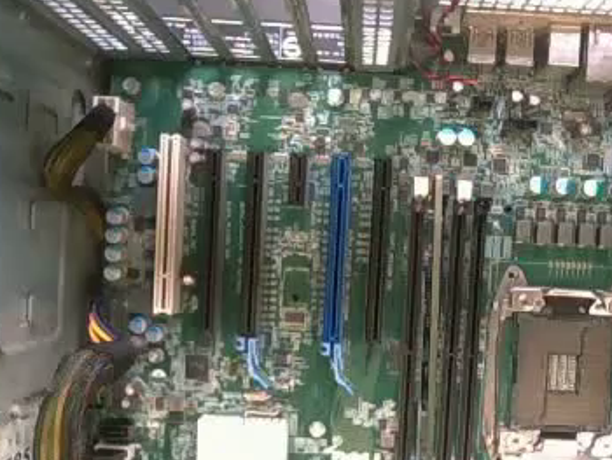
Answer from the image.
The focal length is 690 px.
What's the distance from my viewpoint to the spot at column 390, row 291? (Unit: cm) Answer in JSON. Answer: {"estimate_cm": 33.6}
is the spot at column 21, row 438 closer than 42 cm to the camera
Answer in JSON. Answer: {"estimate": true}
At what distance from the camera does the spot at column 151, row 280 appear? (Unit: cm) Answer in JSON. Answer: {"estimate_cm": 34.4}
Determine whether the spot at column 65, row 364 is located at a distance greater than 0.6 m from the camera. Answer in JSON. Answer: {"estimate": false}
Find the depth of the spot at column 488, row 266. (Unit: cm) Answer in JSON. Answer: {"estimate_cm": 33.3}
